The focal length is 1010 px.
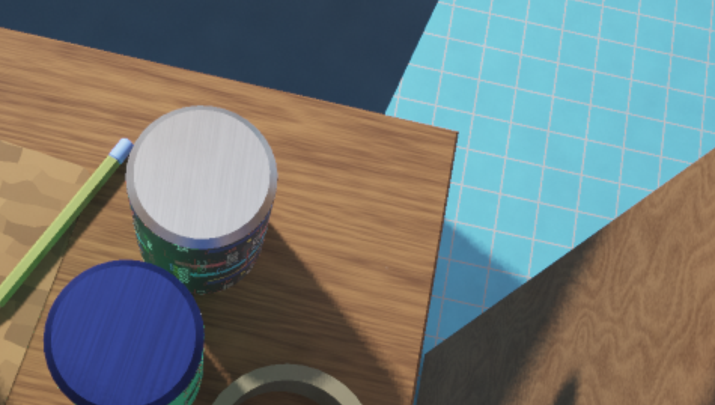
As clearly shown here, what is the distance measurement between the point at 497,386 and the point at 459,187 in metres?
0.506

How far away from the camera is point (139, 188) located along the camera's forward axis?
0.476 meters

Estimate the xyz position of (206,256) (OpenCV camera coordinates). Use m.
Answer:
(-0.074, 0.027, 0.491)

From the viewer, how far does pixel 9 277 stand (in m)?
0.553

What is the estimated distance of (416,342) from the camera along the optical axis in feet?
1.930

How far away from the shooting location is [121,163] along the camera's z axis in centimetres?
58.7

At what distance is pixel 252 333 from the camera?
22.63 inches

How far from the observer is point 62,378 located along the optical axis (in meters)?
0.445

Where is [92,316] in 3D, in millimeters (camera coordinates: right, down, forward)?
(-121, 53, 455)

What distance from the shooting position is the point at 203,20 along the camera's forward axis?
1083 millimetres

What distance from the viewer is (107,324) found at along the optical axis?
1.493 ft

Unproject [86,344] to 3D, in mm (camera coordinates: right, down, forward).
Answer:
(-123, 65, 451)

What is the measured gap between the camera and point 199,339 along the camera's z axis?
1.514 feet
